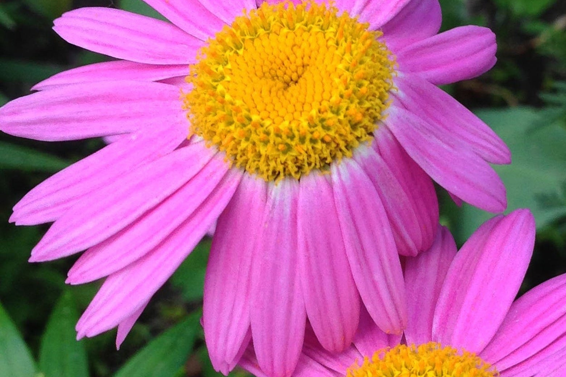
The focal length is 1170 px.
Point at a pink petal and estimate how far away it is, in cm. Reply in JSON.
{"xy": [279, 285], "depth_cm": 11.2}
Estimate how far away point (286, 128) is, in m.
0.114
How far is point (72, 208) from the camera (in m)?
0.113
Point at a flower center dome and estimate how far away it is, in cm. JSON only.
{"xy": [290, 88], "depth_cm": 11.5}
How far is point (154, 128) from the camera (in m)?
0.117
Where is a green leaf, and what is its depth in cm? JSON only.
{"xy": [65, 362], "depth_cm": 18.0}
